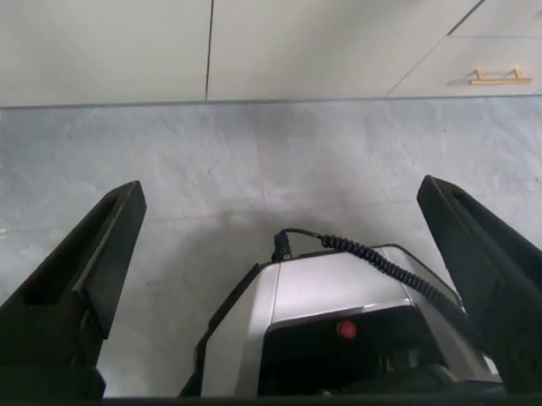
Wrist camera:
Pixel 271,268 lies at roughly 57 cm from the camera.
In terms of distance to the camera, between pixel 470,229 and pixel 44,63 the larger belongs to pixel 44,63.
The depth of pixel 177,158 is 80 cm.
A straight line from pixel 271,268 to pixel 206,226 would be 26 cm long.
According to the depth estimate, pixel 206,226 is 78 cm from the camera.
